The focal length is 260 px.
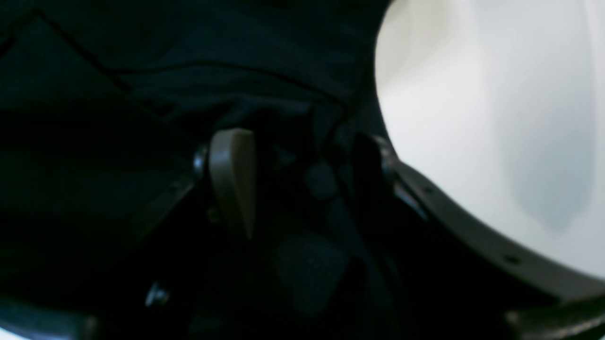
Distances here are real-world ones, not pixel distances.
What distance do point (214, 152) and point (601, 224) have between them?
7.36 inches

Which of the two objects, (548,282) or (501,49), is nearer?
(548,282)

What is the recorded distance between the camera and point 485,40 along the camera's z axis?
0.135 meters

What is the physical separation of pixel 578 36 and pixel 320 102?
14.7 cm

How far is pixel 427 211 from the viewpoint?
0.069 meters

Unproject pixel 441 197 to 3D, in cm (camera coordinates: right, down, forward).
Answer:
(3.9, 0.8, 7.3)

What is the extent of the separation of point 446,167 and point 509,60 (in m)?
0.067

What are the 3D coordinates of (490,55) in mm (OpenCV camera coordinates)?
(97, -60, 134)

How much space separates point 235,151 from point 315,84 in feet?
0.208

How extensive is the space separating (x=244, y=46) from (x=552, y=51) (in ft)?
0.531

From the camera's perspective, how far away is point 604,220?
128mm

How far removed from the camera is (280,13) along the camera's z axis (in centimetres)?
13.3

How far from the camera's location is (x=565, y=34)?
0.136 meters

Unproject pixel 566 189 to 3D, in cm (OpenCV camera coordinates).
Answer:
(13.2, 1.0, 12.8)

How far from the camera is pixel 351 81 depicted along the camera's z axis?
128 millimetres

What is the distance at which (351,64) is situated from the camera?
130mm

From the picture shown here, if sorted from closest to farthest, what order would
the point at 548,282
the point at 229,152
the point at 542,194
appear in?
the point at 548,282
the point at 229,152
the point at 542,194

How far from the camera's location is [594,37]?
13.8 centimetres

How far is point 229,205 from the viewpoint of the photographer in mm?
85

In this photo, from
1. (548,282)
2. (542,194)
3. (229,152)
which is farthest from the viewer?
(542,194)

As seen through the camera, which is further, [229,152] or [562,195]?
[562,195]

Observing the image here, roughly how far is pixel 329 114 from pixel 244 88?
4.4 cm

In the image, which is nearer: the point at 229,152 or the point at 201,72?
the point at 229,152
